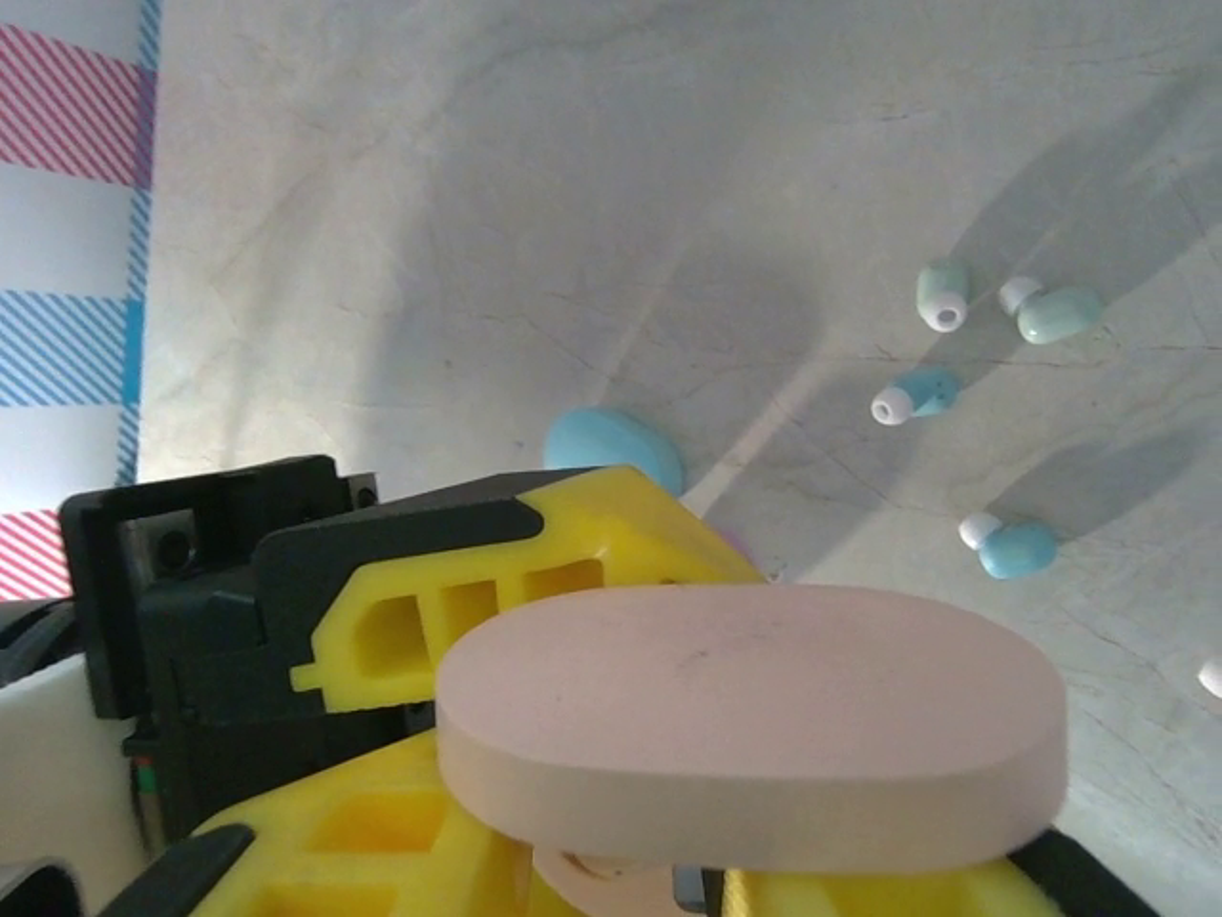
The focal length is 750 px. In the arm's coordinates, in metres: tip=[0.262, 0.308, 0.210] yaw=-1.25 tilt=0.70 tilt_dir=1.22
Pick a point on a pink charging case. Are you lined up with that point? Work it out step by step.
Pink charging case: pixel (749, 723)
Going straight down, the gripper lands at: (933, 536)
Gap right in the picture ≈ 0.025 m, ignoring height (the point only appears left of the landing spot because of the viewpoint)
Gap up in the picture ≈ 0.014 m, ignoring height (the point only appears below the landing spot because of the viewpoint)
Picture right, in the arm's axes = (cos(yaw), sin(yaw)) = (cos(-1.25), sin(-1.25)) = (0.315, -0.949)
Picture up, in the arm's axes = (-sin(yaw), cos(yaw)) = (0.949, 0.315)
Move = gap right · picture right + gap up · picture up = 0.025 · (0.315, -0.949) + 0.014 · (0.949, 0.315) = (0.021, -0.019) m
Goal = tip + move = (0.262, 0.308) + (0.021, -0.019) = (0.283, 0.289) m
Length of the move = √(0.021² + (-0.019)²) = 0.028 m
Lined up (within 0.02 m)? 0.028 ≥ 0.02, so no
